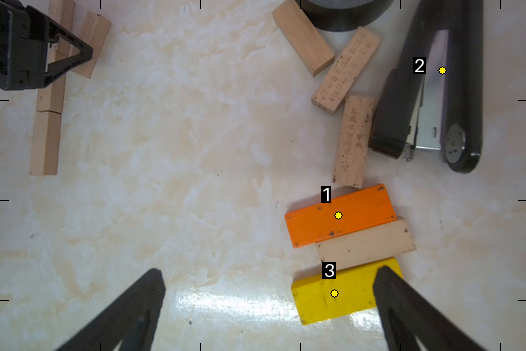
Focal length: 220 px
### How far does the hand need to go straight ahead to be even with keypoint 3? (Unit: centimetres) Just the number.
5.4

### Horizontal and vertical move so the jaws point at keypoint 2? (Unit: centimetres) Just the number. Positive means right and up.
[14.0, 6.6]

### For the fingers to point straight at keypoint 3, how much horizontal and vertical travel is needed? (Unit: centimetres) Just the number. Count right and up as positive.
[5.7, -9.0]

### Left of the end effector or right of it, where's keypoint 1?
right

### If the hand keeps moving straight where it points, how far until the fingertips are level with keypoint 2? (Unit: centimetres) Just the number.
12.3

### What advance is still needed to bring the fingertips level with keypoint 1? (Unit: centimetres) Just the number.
8.7

